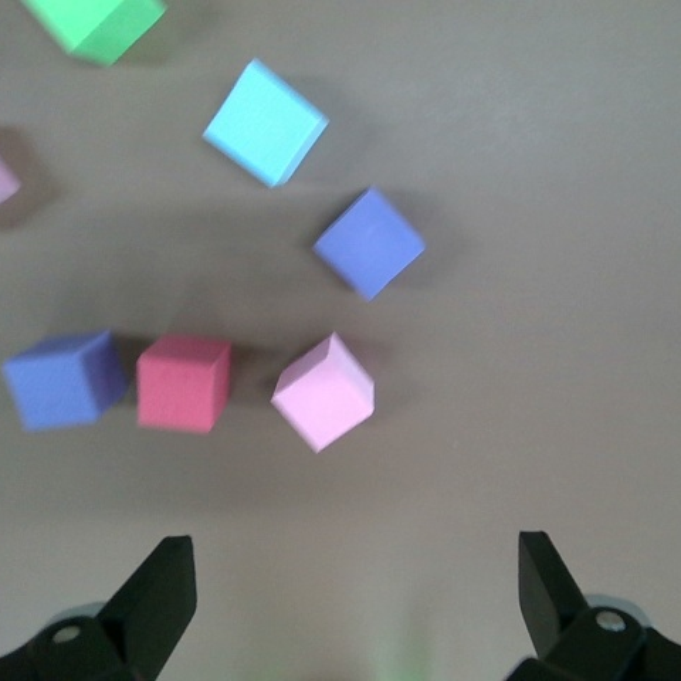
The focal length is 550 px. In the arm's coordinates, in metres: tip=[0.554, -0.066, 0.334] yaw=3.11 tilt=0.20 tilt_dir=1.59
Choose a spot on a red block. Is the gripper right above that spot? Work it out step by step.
Red block: pixel (183, 369)
Where the gripper would land: (372, 292)
Error right in the picture: about -0.153 m
Error up in the picture: about -0.047 m
Picture right, in the arm's axes = (cos(yaw), sin(yaw)) = (cos(3.11), sin(3.11)) = (-1.000, 0.032)
Picture up, in the arm's axes = (-sin(yaw), cos(yaw)) = (-0.032, -1.000)
Move = error right * picture right + error up * picture up = -0.153 * (-1.000, 0.032) + (-0.047) * (-0.032, -1.000) = (0.155, 0.042) m
Goal = tip + move = (0.554, -0.066) + (0.155, 0.042) = (0.709, -0.024) m
Length of the move = sqrt(0.155^2 + 0.042^2) = 0.161 m
Lined up (within 0.02 m)? 0.161 >= 0.02, so no
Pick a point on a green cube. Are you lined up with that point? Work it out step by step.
Green cube: pixel (95, 29)
Where the gripper would land: (372, 292)
Error right in the picture: about -0.179 m
Error up in the picture: about 0.197 m
Picture right, in the arm's axes = (cos(yaw), sin(yaw)) = (cos(3.11), sin(3.11)) = (-1.000, 0.032)
Picture up, in the arm's axes = (-sin(yaw), cos(yaw)) = (-0.032, -1.000)
Move = error right * picture right + error up * picture up = -0.179 * (-1.000, 0.032) + 0.197 * (-0.032, -1.000) = (0.173, -0.203) m
Goal = tip + move = (0.554, -0.066) + (0.173, -0.203) = (0.727, -0.269) m
Length of the move = sqrt(0.173^2 + (-0.203)^2) = 0.267 m
Lined up (within 0.02 m)? 0.267 >= 0.02, so no
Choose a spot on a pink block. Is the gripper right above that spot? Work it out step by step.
Pink block: pixel (325, 390)
Where the gripper would land: (372, 292)
Error right in the picture: about -0.040 m
Error up in the picture: about -0.068 m
Picture right, in the arm's axes = (cos(yaw), sin(yaw)) = (cos(3.11), sin(3.11)) = (-1.000, 0.032)
Picture up, in the arm's axes = (-sin(yaw), cos(yaw)) = (-0.032, -1.000)
Move = error right * picture right + error up * picture up = -0.040 * (-1.000, 0.032) + (-0.068) * (-0.032, -1.000) = (0.042, 0.067) m
Goal = tip + move = (0.554, -0.066) + (0.042, 0.067) = (0.596, 0.001) m
Length of the move = sqrt(0.042^2 + 0.067^2) = 0.079 m
Lined up (within 0.02 m)? 0.079 >= 0.02, so no
